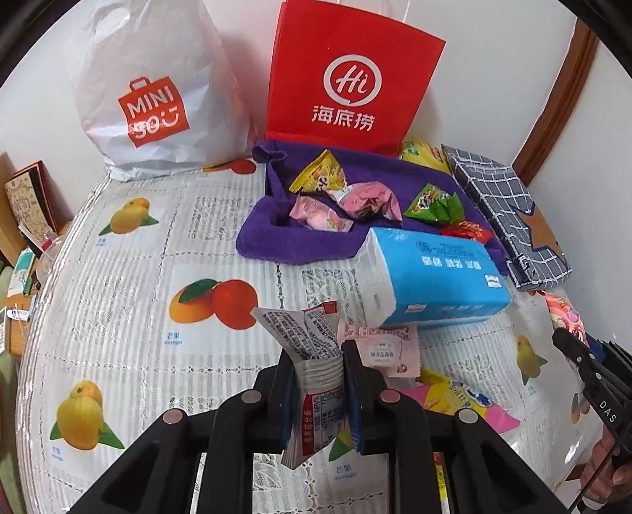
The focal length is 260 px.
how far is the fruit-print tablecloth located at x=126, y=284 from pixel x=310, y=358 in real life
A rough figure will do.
About 220 mm
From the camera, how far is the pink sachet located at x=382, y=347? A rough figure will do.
About 195 mm
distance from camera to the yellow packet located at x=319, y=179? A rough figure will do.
About 313 mm
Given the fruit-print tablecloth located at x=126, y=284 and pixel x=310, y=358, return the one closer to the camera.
Pixel x=310, y=358
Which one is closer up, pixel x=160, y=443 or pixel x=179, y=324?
Pixel x=160, y=443
